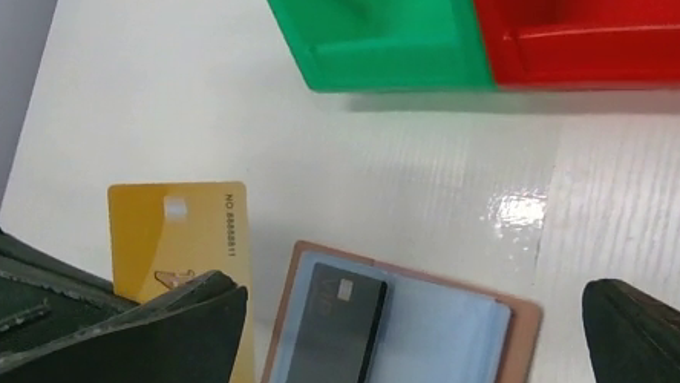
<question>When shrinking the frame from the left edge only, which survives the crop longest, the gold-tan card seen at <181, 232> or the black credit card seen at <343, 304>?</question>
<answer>the black credit card</answer>
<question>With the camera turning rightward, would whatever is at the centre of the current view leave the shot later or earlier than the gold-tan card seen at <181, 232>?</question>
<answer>later</answer>
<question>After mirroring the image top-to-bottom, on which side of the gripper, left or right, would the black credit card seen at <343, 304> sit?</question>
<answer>left</answer>
